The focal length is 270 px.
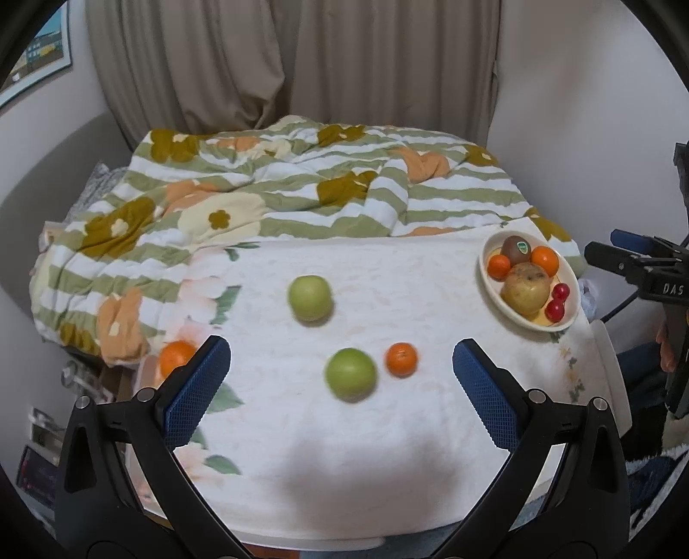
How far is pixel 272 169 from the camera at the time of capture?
867 mm

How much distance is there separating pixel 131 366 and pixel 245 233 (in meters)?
0.516

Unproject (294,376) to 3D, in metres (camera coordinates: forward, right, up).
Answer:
(0.280, -0.055, -0.129)

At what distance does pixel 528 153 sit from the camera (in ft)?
2.974

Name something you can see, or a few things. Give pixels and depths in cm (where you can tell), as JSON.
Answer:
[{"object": "striped floral quilt", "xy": [302, 188], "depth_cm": 79.6}, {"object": "cream plate", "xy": [489, 275]}, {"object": "kiwi", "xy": [516, 250], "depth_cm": 34.7}, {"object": "large yellow apple", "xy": [526, 286], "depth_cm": 28.1}]

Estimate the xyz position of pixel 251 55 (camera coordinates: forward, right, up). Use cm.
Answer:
(88.1, -41.5, 94.9)

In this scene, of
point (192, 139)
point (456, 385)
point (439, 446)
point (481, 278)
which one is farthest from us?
point (192, 139)

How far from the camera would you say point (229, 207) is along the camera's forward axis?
28.64 inches

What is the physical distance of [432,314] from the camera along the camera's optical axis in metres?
0.332

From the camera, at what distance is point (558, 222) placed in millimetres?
790

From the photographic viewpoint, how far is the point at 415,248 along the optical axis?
16.14 inches

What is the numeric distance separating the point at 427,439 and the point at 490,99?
1511mm

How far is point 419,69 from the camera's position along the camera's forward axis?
3.489ft

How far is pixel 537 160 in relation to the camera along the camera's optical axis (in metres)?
0.853

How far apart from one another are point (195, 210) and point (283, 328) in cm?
58.8

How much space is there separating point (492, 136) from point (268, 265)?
1.394 m

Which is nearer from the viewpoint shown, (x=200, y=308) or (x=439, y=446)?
(x=439, y=446)

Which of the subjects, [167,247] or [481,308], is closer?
[481,308]
